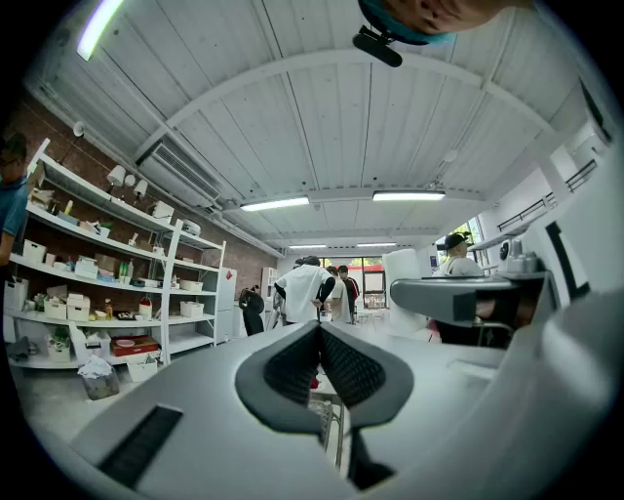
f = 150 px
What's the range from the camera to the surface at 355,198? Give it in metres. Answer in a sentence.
Along the camera's viewing axis, the surface at 355,198 is 2.29m out.
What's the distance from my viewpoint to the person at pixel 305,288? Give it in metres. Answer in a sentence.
The estimated depth of the person at pixel 305,288 from the camera is 1.52m.
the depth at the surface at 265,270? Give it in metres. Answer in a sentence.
The camera sees the surface at 265,270 at a depth of 4.91m.
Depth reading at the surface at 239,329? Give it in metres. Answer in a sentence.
The distance from the camera to the surface at 239,329 is 2.84m.
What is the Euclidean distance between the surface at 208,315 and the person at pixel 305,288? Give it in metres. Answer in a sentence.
The distance from the surface at 208,315 to the person at pixel 305,288 is 1.98m.
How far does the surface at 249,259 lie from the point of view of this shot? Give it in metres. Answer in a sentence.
In camera coordinates, the surface at 249,259 has a depth of 4.24m.
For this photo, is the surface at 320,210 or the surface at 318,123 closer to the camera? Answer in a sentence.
From the camera's viewpoint, the closer of the surface at 320,210 and the surface at 318,123 is the surface at 318,123.
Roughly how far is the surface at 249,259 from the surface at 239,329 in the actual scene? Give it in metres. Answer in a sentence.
The real-world distance between the surface at 249,259 and the surface at 239,329 is approximately 2.07m.
